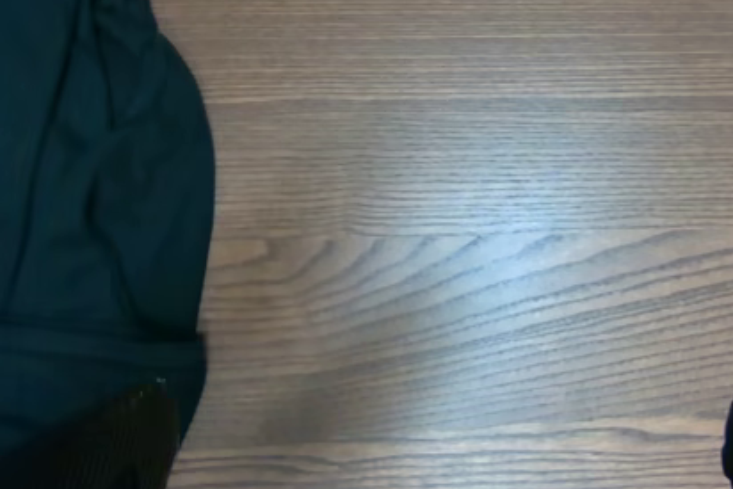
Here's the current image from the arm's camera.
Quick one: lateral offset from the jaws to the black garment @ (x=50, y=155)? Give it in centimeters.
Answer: left 22.3 cm
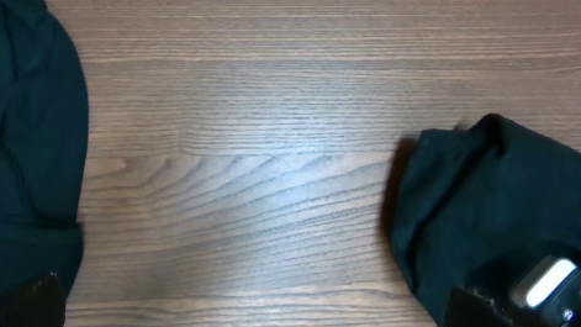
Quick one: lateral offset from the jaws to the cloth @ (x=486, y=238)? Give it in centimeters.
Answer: right 18.9 cm
